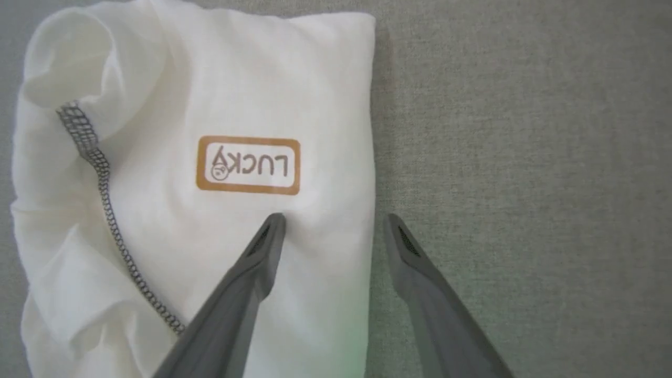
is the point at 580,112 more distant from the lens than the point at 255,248 yes
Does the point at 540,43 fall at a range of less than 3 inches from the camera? no
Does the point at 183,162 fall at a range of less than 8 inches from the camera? yes
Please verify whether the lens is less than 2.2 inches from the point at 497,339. no
